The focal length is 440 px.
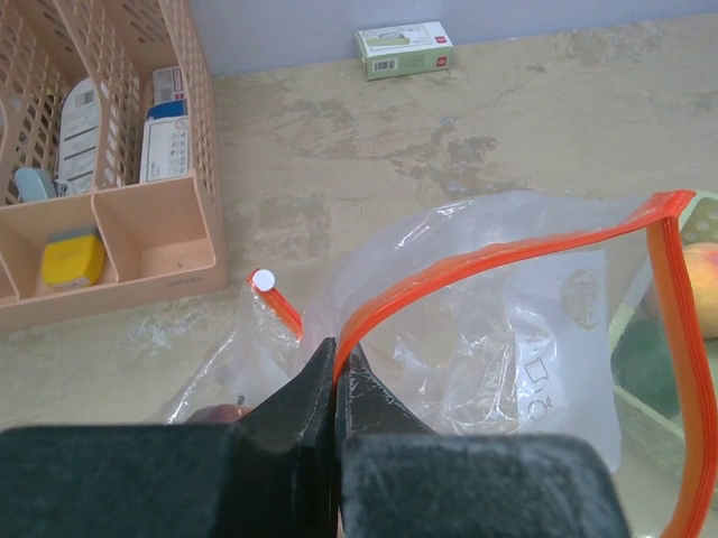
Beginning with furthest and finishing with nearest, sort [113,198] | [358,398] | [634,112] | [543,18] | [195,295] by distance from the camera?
[543,18] → [634,112] → [195,295] → [113,198] → [358,398]

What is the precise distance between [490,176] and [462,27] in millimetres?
244

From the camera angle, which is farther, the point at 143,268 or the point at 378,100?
the point at 378,100

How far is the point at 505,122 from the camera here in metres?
0.516

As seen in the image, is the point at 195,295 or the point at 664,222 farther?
the point at 195,295

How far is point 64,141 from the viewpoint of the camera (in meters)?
0.444

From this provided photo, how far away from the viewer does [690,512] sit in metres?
0.100

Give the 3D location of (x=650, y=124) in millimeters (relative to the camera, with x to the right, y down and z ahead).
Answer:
(342, -177, 516)

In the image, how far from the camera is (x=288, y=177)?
47.4 cm

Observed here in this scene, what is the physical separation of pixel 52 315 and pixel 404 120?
413mm

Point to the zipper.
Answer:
(505, 252)

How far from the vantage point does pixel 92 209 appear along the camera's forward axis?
0.346m

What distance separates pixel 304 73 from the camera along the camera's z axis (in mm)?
560

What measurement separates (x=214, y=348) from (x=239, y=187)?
18.0 centimetres

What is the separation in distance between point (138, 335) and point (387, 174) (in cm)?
29.3

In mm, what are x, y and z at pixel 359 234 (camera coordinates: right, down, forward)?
(-5, -38, 437)

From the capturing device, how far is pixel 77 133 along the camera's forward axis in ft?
1.446

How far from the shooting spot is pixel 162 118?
45.7 centimetres
